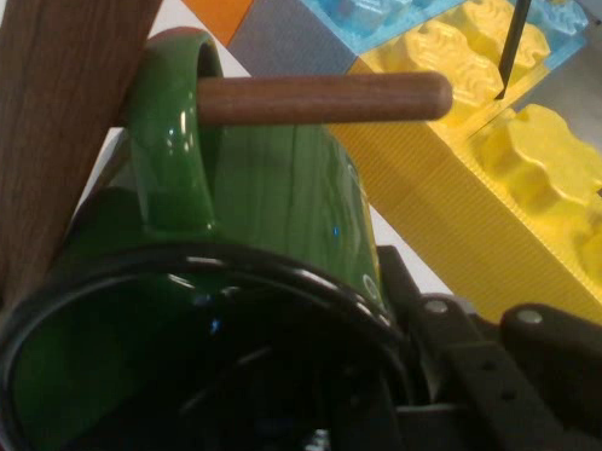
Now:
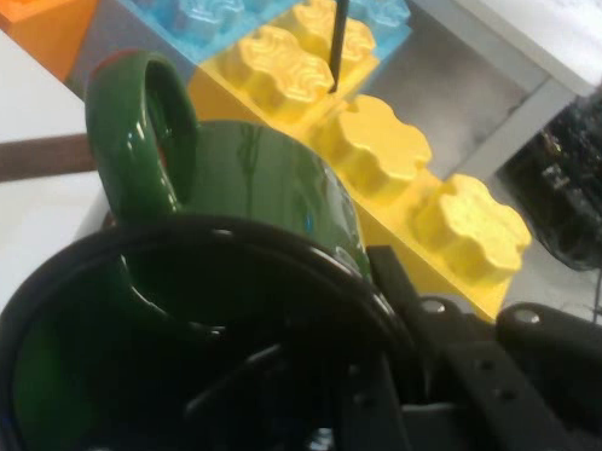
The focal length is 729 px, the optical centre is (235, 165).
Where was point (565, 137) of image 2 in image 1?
out of view
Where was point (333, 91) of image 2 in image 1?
[500, 97]
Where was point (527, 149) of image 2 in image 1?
out of view
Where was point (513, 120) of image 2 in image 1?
out of view
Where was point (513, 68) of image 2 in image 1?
out of view
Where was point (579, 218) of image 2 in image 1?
out of view
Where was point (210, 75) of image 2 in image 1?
[371, 67]
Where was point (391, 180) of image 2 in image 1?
[561, 201]
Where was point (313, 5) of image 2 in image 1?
[485, 4]
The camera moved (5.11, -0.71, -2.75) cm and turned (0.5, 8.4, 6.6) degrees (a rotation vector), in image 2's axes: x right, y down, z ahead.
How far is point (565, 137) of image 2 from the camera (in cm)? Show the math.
Match in image 1: out of view, so can't triangulate
Estimated depth ~ 217.6 cm
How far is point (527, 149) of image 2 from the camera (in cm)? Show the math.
Match in image 1: out of view, so can't triangulate
Estimated depth ~ 221.1 cm
